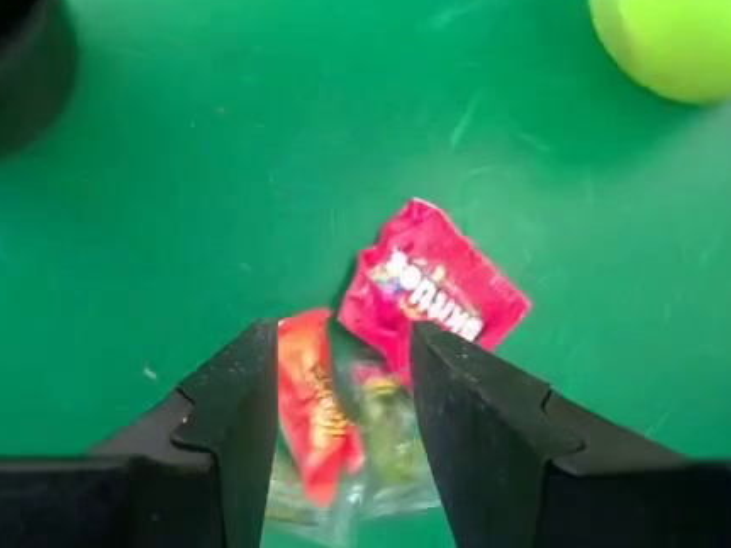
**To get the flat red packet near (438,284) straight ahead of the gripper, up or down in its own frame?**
down

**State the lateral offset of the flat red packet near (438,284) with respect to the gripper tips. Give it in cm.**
right by 5.6 centimeters

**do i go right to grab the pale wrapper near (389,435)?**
yes

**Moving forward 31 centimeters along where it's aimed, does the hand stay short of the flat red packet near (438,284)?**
no

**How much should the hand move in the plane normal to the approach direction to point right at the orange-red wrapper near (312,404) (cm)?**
left by 0.4 centimeters, down by 8.8 centimeters

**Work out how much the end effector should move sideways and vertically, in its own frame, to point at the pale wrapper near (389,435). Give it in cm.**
right by 3.2 centimeters, down by 11.2 centimeters

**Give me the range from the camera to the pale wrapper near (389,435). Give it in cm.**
roughly 25.2 centimeters

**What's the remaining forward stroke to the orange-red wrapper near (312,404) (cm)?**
roughly 10.2 centimeters

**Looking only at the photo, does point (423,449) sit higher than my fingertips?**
no

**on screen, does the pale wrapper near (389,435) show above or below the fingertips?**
below

